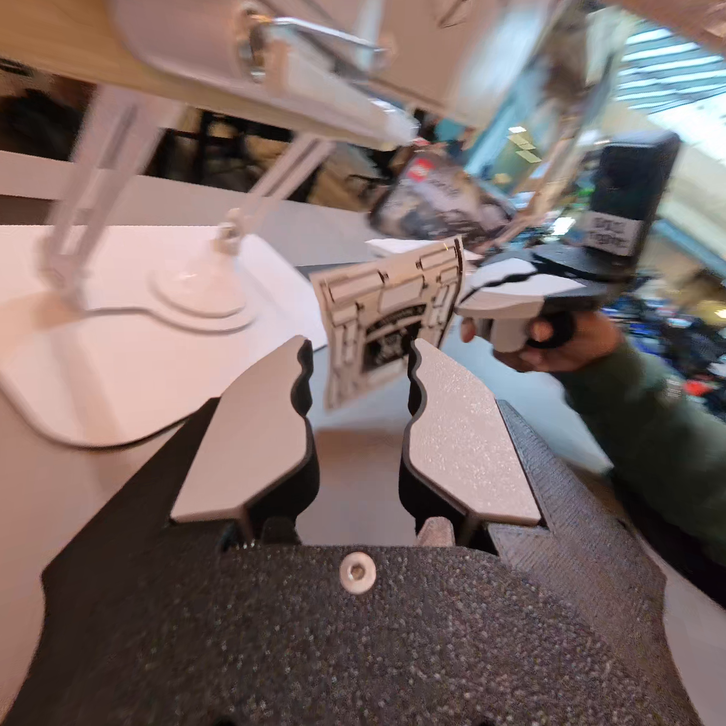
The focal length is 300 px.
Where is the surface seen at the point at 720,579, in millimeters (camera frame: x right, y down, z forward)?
(360, 218, 307)

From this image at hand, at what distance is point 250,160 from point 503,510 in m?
2.62

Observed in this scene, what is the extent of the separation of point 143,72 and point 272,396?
0.08 metres

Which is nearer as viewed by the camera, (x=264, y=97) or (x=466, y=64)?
(x=264, y=97)

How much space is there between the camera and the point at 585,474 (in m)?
0.35

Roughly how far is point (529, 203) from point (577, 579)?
121.6cm

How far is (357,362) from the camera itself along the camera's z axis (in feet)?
0.59

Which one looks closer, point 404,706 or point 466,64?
point 404,706

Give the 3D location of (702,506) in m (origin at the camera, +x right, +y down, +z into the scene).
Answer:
(0.324, 0.138, 0.291)

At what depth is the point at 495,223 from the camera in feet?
1.98

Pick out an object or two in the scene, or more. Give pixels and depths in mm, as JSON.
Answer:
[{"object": "sticker sheet", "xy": [386, 314], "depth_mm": 172}]

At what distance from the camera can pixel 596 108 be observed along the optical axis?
969 millimetres

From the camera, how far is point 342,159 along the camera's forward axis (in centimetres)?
424.0

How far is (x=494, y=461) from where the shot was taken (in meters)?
0.07

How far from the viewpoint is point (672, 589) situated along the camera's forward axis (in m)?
0.28

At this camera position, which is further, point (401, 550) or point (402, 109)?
point (402, 109)

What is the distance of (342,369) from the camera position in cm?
17.8

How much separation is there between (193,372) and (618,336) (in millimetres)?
342
